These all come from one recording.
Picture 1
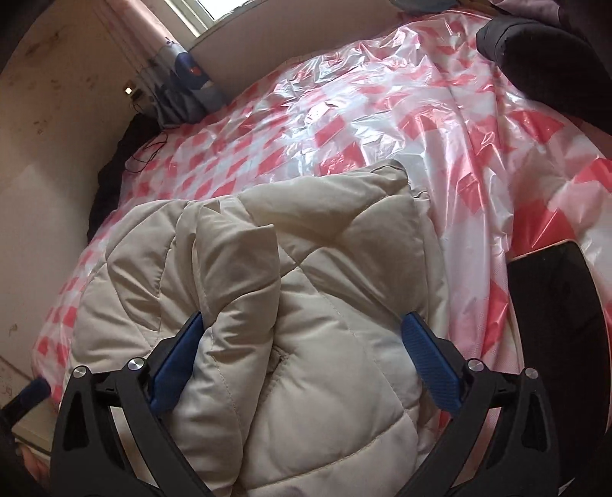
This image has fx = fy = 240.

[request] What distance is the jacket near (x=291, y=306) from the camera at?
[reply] Roughly 108 millimetres
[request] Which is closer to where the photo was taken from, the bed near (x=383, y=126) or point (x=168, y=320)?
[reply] Point (x=168, y=320)
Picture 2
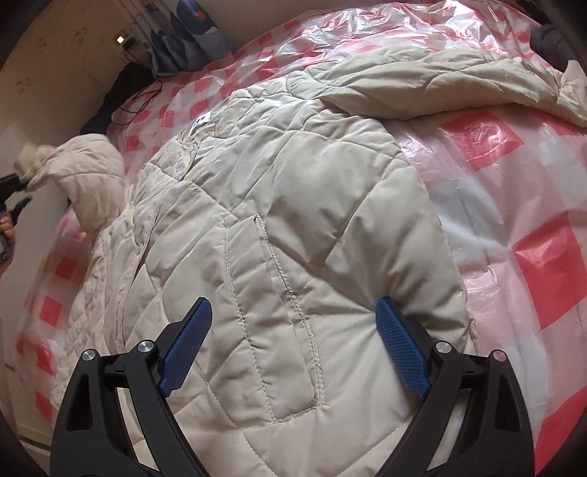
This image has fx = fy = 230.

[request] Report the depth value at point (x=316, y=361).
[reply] Roughly 100 millimetres
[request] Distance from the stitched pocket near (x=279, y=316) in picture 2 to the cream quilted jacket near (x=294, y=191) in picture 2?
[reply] Roughly 89 millimetres
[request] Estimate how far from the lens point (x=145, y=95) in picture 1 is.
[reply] Roughly 783 millimetres
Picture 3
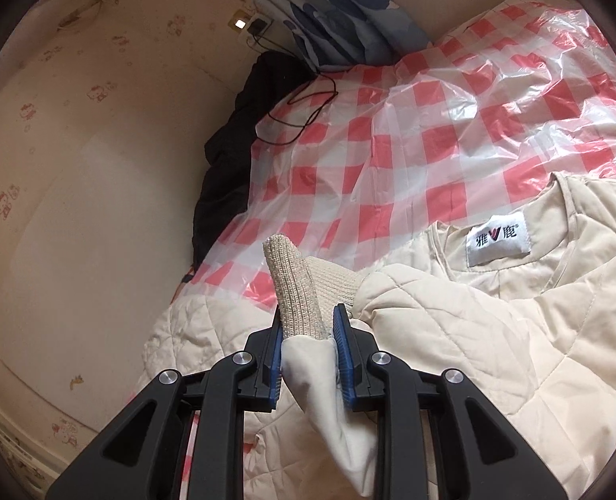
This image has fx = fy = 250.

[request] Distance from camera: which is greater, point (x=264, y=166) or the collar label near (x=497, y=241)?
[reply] Point (x=264, y=166)
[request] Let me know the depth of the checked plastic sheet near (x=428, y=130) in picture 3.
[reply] Roughly 311 millimetres
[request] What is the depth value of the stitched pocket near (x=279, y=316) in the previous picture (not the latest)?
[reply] Roughly 126 millimetres
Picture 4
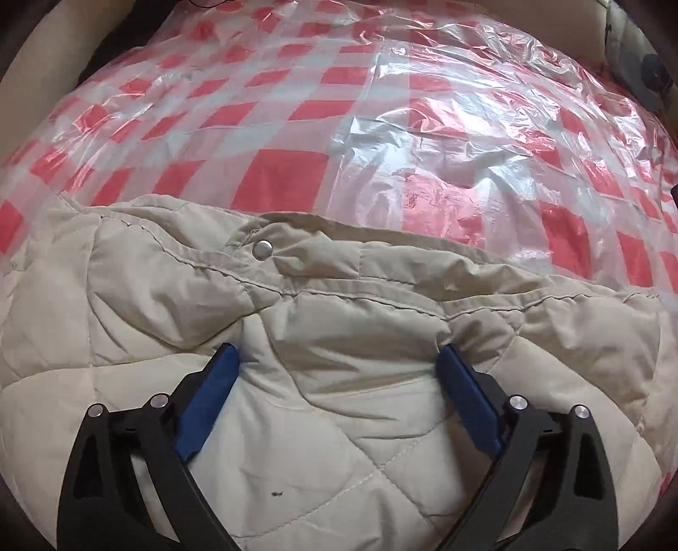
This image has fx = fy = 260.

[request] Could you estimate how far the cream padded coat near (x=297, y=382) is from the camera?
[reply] Roughly 107 millimetres
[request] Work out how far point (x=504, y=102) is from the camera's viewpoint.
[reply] Roughly 221 millimetres
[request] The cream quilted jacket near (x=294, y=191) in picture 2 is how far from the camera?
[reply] Roughly 165 millimetres
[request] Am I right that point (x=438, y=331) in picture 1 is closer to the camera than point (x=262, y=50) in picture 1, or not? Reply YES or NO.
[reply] YES
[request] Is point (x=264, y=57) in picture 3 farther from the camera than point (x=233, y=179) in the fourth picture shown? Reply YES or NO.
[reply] YES
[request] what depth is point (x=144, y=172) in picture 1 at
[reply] Roughly 749 millimetres
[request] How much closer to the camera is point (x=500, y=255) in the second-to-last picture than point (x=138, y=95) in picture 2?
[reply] 419 millimetres
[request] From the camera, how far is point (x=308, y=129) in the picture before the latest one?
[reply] Roughly 477 millimetres
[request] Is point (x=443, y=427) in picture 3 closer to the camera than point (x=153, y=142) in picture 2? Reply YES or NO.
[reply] YES
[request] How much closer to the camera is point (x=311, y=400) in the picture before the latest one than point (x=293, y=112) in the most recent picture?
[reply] 145 millimetres
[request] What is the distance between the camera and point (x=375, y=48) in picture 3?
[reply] Roughly 460 millimetres
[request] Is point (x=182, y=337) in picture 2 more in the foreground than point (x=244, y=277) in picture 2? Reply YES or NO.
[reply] YES
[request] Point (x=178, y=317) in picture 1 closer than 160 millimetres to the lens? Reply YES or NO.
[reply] YES
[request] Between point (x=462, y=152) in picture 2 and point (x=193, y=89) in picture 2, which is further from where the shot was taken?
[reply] Point (x=193, y=89) in picture 2
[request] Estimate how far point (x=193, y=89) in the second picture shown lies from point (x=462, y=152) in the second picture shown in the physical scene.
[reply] Roughly 696 millimetres
